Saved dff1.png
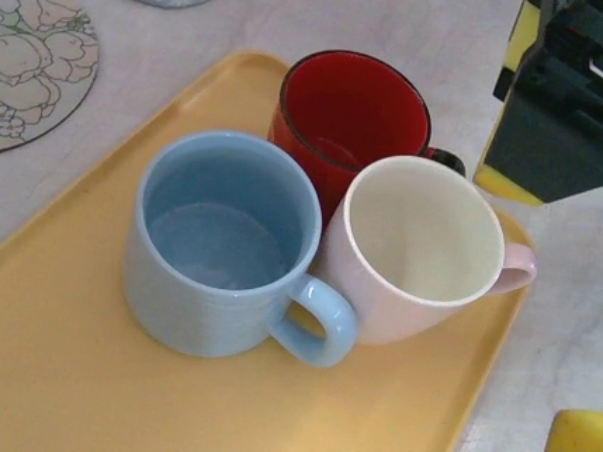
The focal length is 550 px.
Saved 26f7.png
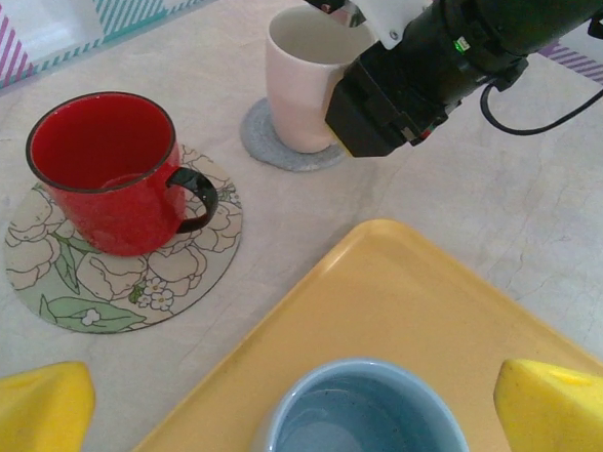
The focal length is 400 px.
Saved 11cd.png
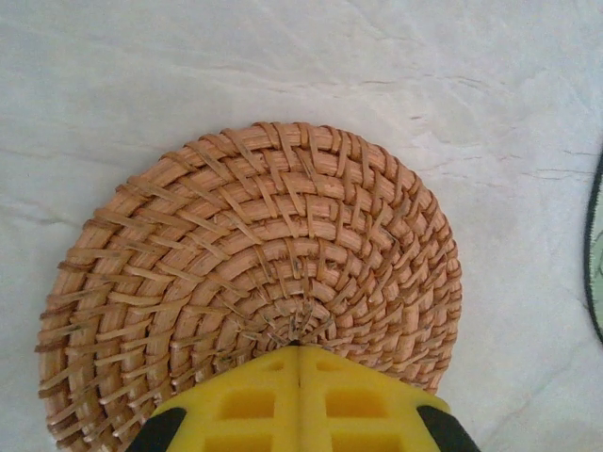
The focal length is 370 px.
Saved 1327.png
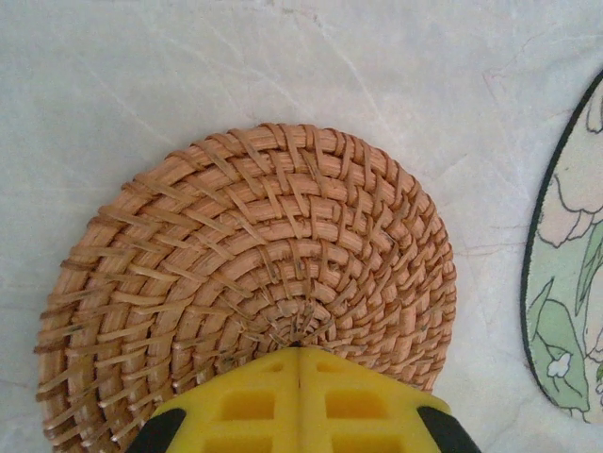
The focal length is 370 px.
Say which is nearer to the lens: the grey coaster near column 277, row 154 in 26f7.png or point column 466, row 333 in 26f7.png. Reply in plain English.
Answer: Point column 466, row 333 in 26f7.png is the nearer one.
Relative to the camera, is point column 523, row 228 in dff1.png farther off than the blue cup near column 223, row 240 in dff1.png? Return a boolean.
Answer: True
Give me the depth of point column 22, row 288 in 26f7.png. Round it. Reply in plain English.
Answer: 28 centimeters from the camera.
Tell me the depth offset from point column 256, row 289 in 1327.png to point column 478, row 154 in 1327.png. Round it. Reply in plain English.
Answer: 2 centimeters farther.
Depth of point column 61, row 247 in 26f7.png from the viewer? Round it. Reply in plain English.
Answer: 30 centimeters.
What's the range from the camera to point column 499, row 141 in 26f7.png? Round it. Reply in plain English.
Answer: 42 centimeters, roughly.
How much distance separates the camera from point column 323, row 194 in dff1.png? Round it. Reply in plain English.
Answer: 31 centimeters or so.
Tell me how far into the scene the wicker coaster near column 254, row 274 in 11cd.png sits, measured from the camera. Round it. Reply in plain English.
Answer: Maybe 8 centimeters.
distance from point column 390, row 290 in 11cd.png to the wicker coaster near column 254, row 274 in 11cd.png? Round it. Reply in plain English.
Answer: Somewhere around 4 centimeters.
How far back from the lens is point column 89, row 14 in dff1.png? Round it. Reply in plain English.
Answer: 41 centimeters.
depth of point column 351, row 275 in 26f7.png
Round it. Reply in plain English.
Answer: Roughly 31 centimeters from the viewpoint.
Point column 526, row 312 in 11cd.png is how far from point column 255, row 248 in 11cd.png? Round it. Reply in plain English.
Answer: Around 10 centimeters.
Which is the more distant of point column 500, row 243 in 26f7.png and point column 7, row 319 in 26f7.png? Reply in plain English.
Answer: Point column 500, row 243 in 26f7.png sits farther back.
